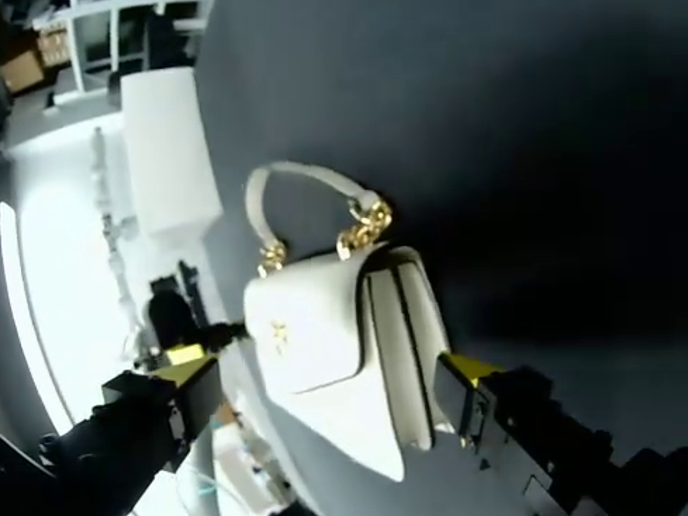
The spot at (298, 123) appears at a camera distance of 22.1 cm.
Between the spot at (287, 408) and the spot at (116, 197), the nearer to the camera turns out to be the spot at (287, 408).
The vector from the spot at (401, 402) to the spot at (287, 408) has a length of 15.1 cm.
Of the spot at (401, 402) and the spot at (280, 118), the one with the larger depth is the spot at (280, 118).
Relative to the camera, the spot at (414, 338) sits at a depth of 15.9 cm.
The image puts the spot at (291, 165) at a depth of 23.9 cm.
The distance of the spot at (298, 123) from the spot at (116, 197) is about 266.8 cm.
